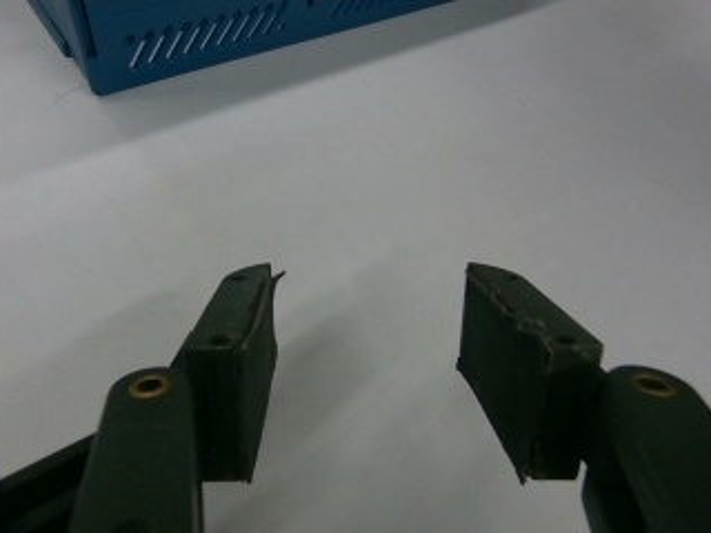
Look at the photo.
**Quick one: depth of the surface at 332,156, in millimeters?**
171 millimeters

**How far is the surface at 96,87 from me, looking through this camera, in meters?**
0.155 meters

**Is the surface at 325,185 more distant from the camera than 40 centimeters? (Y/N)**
N

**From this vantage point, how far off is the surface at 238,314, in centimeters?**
8.0 centimeters

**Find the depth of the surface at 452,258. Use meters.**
0.161 meters

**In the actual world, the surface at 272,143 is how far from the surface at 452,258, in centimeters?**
7.3 centimeters

